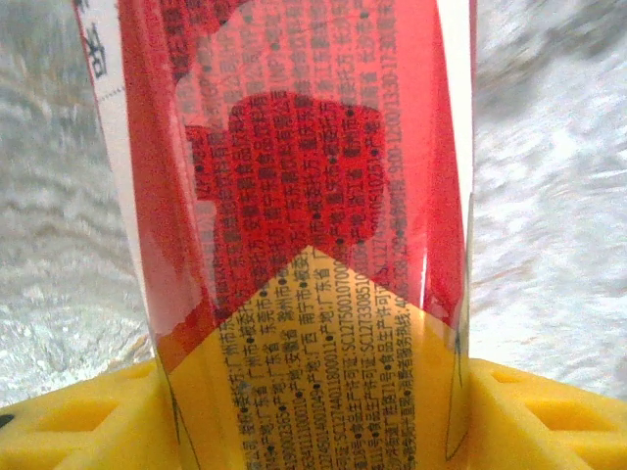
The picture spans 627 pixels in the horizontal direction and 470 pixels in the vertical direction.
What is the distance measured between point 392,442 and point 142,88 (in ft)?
0.224

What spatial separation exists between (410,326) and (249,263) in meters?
0.028

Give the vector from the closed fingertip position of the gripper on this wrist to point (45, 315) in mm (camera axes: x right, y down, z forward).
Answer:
(-149, 9, 113)

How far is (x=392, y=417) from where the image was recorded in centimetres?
6.4

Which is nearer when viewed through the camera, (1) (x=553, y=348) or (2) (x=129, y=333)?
(2) (x=129, y=333)

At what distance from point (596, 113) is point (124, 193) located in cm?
34.1

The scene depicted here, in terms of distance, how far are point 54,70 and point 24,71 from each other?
0.049 feet

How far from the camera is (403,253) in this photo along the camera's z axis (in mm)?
61

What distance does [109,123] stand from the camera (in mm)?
57

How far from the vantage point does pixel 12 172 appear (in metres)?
0.206

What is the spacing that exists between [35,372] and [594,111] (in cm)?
40.5

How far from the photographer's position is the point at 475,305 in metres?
0.259

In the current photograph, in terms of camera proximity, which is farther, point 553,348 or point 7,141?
point 553,348

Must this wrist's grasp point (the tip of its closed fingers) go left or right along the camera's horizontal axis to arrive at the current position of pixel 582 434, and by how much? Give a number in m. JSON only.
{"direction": "right", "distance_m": 0.039}

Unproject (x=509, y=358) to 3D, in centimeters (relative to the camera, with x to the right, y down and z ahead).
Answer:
(13.2, 8.5, 26.3)

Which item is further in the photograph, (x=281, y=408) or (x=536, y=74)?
(x=536, y=74)

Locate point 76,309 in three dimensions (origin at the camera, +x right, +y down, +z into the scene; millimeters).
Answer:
(-133, 41, 210)

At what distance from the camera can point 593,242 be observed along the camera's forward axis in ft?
0.922

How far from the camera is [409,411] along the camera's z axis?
0.213 feet

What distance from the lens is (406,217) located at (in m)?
0.060

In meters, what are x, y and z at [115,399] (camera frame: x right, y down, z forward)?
(-0.037, 0.030, 0.069)

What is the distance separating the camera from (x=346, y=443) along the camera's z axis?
6.4cm

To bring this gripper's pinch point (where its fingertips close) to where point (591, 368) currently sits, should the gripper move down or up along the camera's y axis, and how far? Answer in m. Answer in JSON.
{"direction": "down", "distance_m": 0.062}

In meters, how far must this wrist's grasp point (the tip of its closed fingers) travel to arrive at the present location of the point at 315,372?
0.035

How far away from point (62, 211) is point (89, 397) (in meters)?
0.177

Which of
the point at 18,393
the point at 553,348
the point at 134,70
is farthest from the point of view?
the point at 553,348

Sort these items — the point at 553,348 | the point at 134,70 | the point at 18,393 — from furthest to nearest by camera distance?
the point at 553,348 > the point at 18,393 > the point at 134,70
